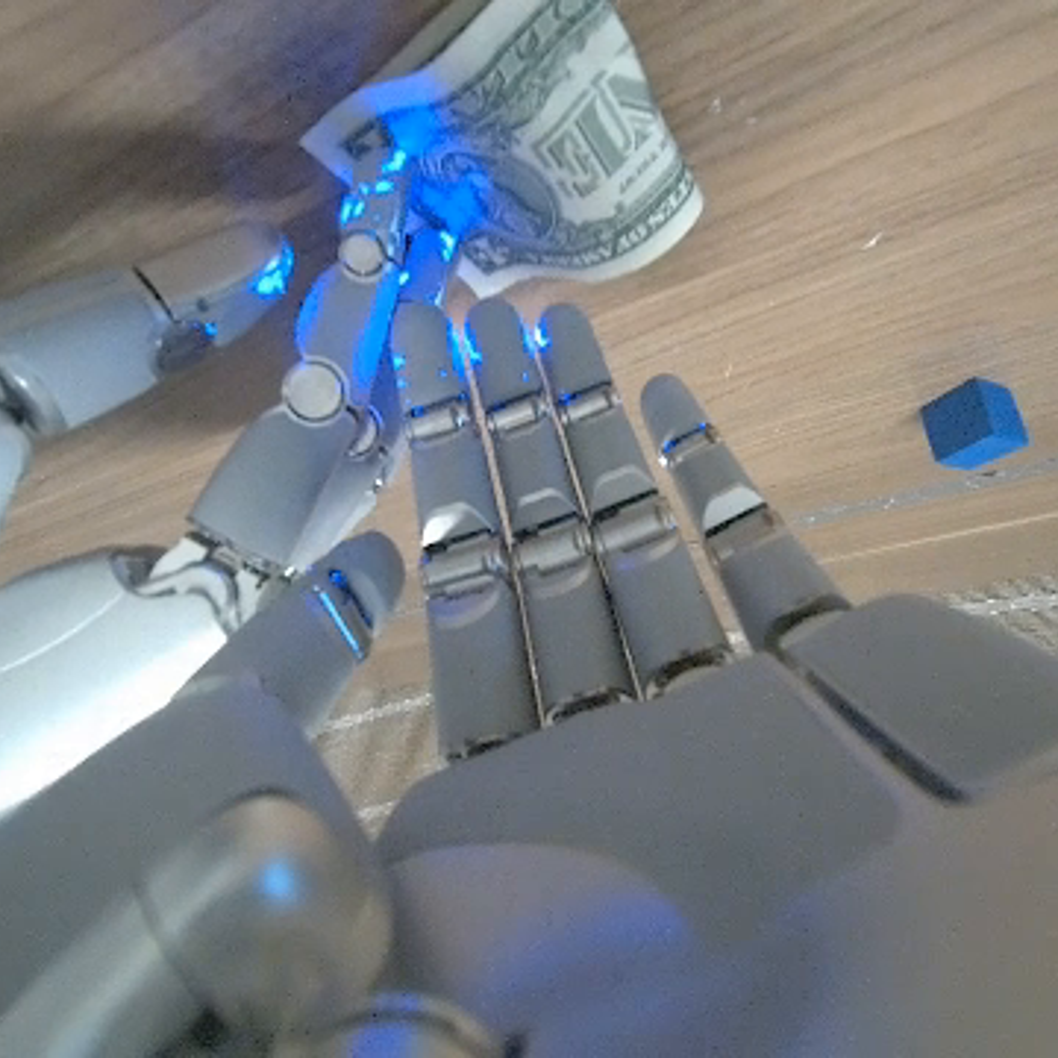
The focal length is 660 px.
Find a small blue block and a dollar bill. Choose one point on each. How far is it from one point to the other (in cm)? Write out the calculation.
Small blue block: pixel (974, 421), depth ≈ 27.0 cm
Dollar bill: pixel (562, 148), depth ≈ 15.0 cm
Difference in the image plane ≈ 17.5 cm
Depth difference = 27.0 - 15.0 = 12.0 cm
Total distance = √(difference in the image plane² + depth difference²) = √(17.5² + 12.0²) = 21.2 cm
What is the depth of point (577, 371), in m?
0.132
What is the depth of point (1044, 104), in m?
0.160
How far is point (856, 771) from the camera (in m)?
0.058
